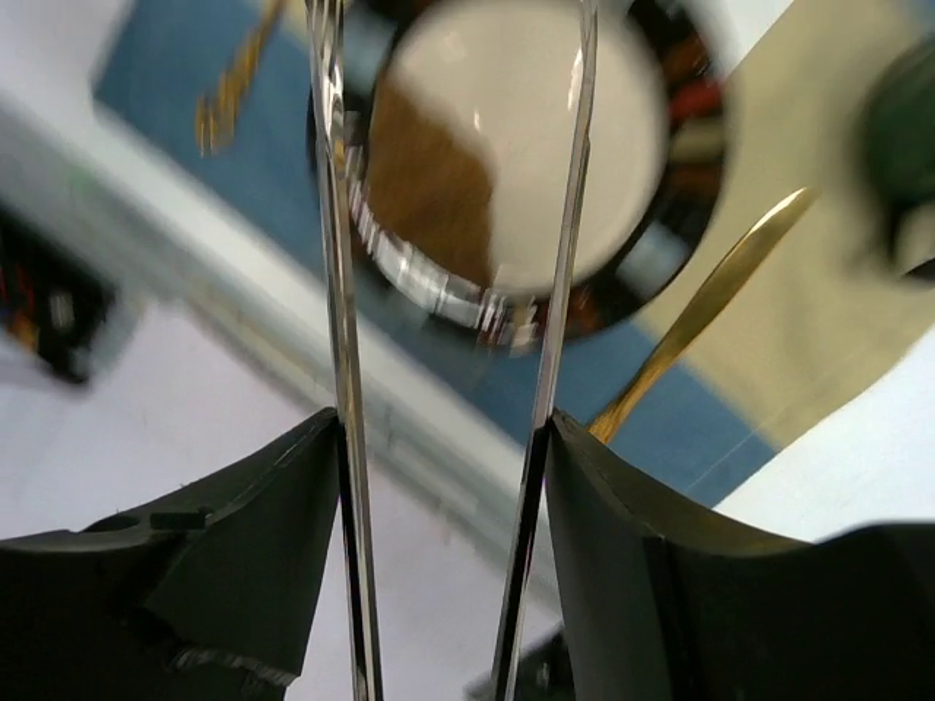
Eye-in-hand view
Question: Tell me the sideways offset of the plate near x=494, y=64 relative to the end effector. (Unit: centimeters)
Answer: 1.9 cm right to line up with the plate near x=494, y=64.

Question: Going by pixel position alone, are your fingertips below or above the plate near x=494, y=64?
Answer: In the image, the fingertips are below the plate near x=494, y=64.

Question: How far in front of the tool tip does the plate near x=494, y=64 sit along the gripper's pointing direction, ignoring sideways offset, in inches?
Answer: About 9.0 in, forward only.

